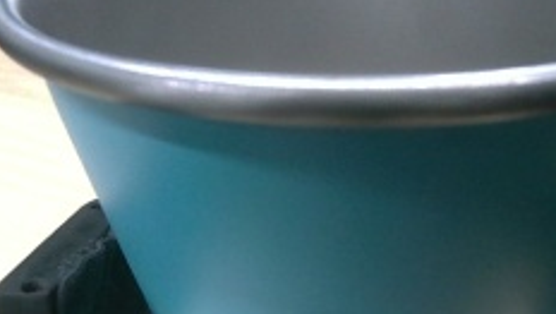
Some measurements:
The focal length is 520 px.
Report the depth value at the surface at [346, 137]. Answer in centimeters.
3.8 centimeters

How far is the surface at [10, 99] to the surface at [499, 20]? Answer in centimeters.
37.5 centimeters

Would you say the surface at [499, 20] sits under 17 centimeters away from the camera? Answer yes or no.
Yes

